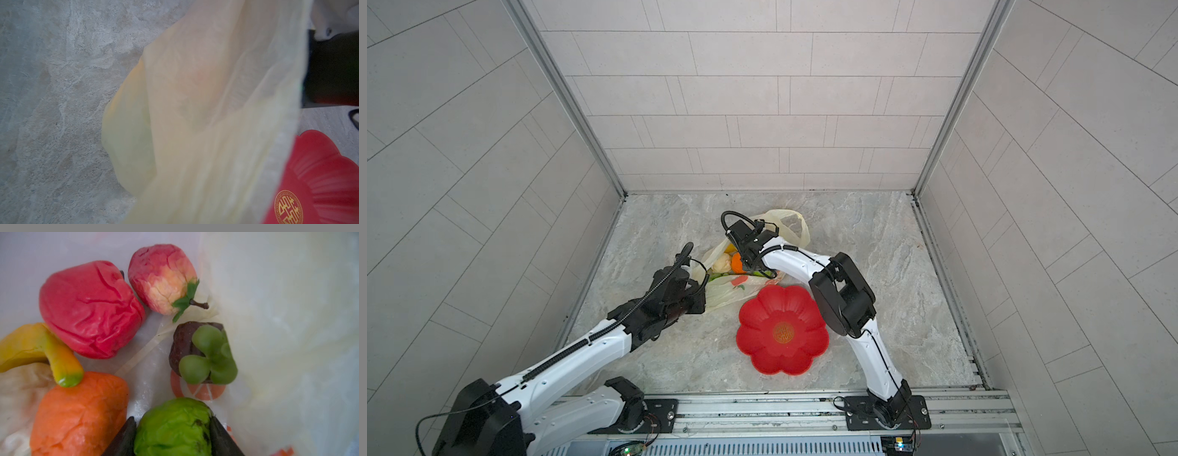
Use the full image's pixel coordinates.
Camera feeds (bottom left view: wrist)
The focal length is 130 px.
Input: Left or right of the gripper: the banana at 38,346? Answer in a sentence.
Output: Relative to my fingers, the banana at 38,346 is on my left.
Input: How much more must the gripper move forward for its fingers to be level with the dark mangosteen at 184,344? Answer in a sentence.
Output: In the pointing direction, the distance still to close between the jaws and the dark mangosteen at 184,344 is 2.5 centimeters.
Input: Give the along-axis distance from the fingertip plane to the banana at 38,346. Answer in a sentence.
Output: Along where the gripper points, the separation between its tips and the banana at 38,346 is 2.6 centimeters.
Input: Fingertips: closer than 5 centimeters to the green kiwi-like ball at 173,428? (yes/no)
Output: yes
